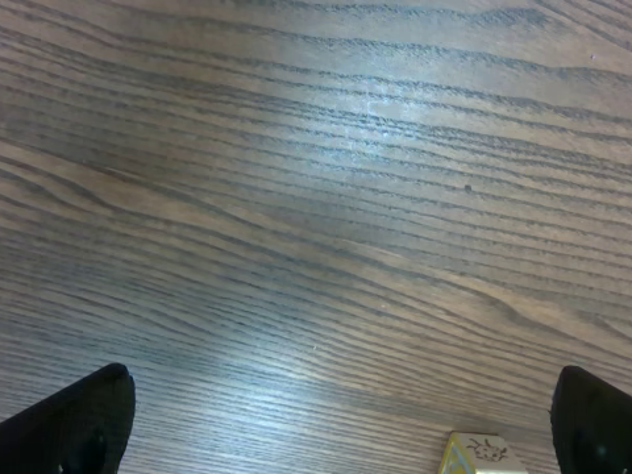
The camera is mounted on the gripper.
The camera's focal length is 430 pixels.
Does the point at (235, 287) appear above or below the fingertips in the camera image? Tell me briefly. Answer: In the camera image, the point at (235, 287) is above the fingertips.
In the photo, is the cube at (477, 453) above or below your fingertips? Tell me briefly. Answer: The cube at (477, 453) appears below the fingertips in the photo.
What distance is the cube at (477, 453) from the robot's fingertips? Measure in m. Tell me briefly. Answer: The distance separating the cube at (477, 453) from the fingertips is 0.164 meters.
